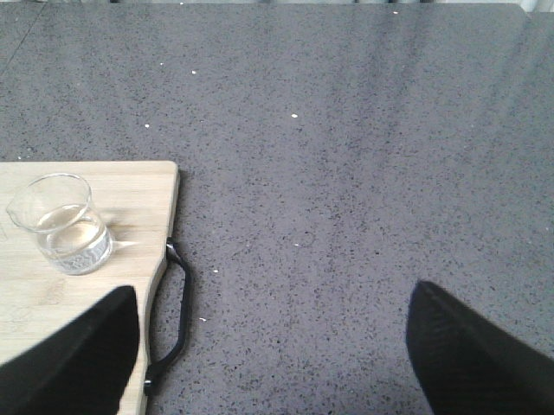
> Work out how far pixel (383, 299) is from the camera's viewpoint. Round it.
13 in
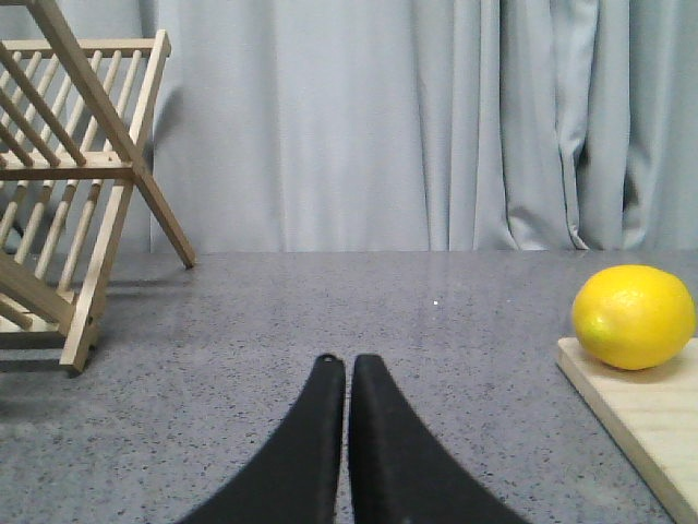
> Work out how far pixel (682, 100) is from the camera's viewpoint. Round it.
26 in
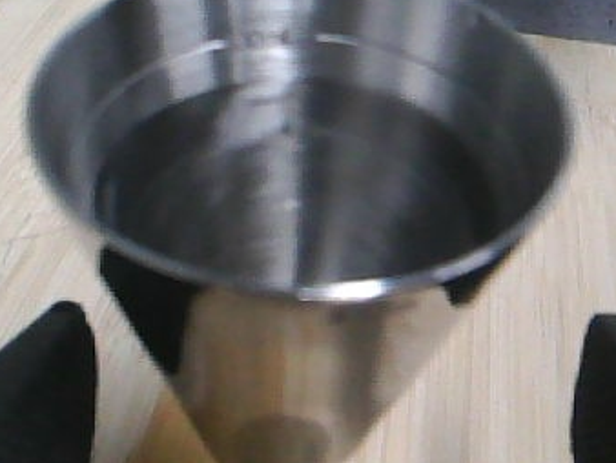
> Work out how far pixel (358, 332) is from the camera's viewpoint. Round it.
3 in
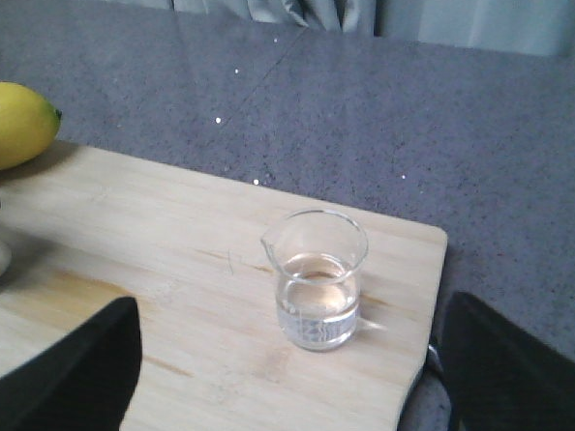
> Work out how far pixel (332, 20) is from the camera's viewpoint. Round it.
23 in
